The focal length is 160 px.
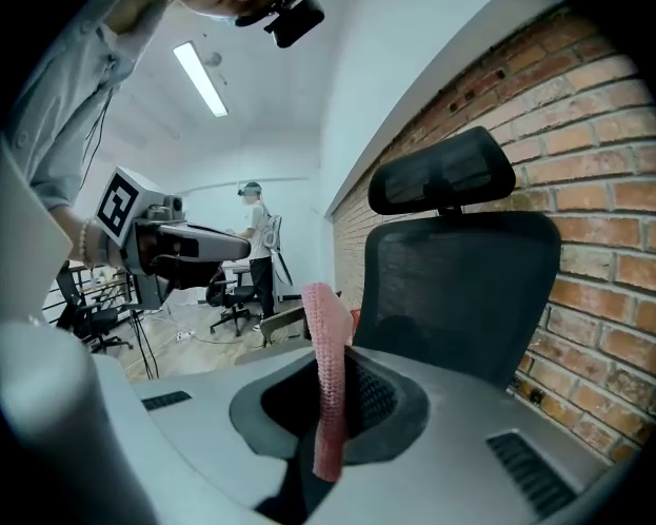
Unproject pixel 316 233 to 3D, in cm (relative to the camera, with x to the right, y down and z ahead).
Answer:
(-20.4, -50.8, 275.4)

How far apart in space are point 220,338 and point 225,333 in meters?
0.130

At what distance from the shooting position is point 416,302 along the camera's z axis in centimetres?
40.8

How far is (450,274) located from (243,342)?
6.089 feet

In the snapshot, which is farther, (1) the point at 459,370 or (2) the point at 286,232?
(2) the point at 286,232

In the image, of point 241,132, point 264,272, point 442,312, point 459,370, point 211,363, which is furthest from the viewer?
point 241,132

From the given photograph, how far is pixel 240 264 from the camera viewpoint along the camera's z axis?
2044 mm

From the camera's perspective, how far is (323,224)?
273.8 centimetres

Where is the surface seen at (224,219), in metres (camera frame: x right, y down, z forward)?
(-1.889, -0.781, 2.585)

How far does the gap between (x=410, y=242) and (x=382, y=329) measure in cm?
28.9

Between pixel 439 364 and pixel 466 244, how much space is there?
30.6 centimetres

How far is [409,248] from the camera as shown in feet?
1.500

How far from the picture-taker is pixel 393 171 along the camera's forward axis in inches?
15.54

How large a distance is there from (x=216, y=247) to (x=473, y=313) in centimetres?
48.4

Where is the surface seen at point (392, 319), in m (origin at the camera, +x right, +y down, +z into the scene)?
(0.199, 0.179, 0.457)

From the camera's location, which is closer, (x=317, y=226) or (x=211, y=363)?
(x=211, y=363)

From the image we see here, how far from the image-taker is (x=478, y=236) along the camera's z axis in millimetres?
295

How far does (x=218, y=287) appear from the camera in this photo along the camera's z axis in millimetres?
1599

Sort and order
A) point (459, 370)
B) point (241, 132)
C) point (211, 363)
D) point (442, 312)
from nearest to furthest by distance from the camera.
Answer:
point (459, 370)
point (442, 312)
point (211, 363)
point (241, 132)

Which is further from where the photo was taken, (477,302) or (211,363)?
(211,363)

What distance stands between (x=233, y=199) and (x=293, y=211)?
1.159 metres

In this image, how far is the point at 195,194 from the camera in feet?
8.082

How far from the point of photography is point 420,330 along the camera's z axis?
0.373 meters
